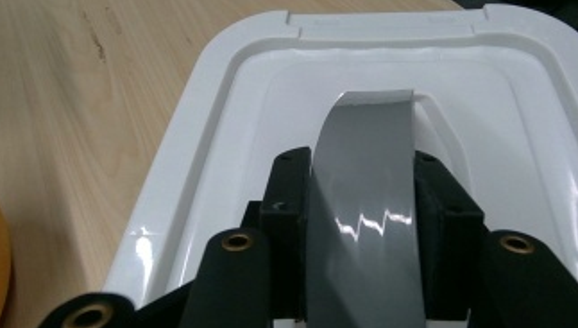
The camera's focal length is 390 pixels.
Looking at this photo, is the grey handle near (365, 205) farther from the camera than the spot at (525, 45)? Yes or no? no
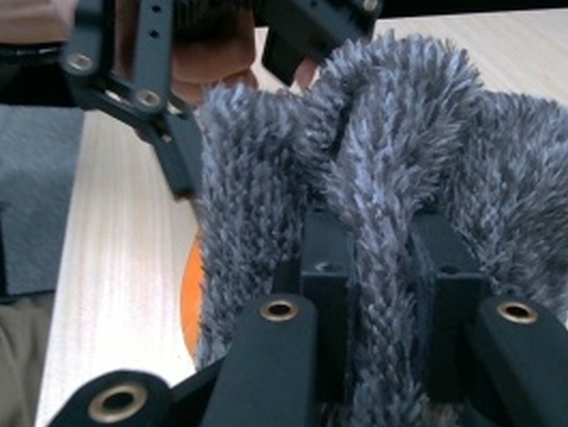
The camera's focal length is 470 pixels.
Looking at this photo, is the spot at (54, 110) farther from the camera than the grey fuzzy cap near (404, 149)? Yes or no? yes
